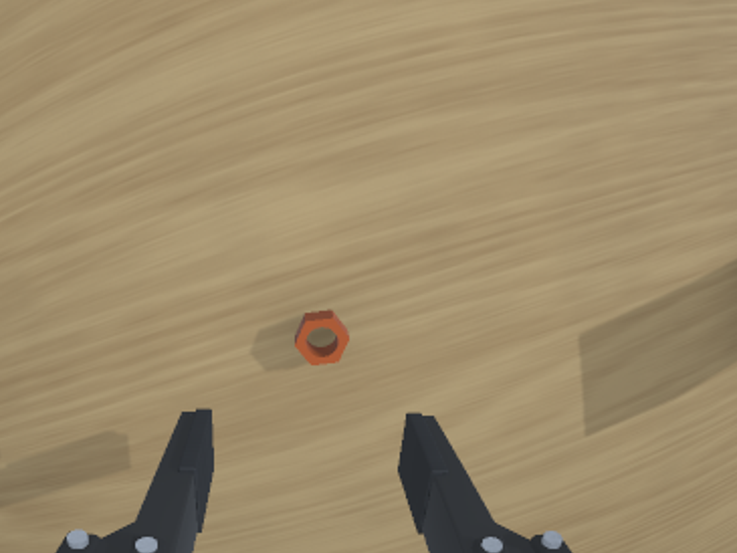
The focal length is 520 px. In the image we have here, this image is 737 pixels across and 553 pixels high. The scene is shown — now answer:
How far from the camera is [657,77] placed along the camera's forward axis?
202 millimetres

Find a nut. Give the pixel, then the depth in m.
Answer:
(322, 352), 0.210 m

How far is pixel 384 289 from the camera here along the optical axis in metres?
0.21

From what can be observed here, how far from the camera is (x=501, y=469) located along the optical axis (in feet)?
0.81

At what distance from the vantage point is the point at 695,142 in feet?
0.70

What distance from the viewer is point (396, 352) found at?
0.723 feet

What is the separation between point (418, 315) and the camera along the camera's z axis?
217mm

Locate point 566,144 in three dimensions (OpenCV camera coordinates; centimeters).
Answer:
(8.4, -5.6, 20.5)

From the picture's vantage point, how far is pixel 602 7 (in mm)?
191

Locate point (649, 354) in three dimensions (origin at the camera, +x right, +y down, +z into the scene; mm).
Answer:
(146, 35, 239)

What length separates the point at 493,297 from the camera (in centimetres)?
21.9

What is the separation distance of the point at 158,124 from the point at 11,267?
0.09 m
